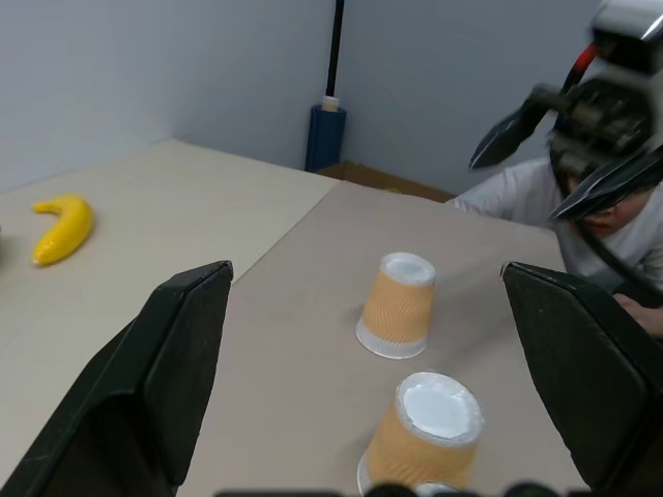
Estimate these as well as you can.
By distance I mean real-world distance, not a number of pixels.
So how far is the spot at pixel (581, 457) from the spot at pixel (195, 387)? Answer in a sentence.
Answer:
It comes to 7.1 cm.
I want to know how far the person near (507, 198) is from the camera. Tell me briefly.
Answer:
About 92.3 cm from the camera.
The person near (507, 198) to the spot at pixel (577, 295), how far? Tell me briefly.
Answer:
Roughly 92.9 cm.
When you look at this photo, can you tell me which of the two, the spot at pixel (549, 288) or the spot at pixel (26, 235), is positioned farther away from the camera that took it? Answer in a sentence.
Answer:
The spot at pixel (26, 235) lies farther out.
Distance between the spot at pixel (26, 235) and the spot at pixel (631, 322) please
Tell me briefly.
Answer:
About 59.2 cm apart.
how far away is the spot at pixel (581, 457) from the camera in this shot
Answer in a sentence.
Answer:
It's 7.2 cm away.
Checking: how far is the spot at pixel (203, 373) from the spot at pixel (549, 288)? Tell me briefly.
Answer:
Straight line: 7.2 cm.
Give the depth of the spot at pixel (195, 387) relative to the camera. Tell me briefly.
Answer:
Roughly 7.6 cm.
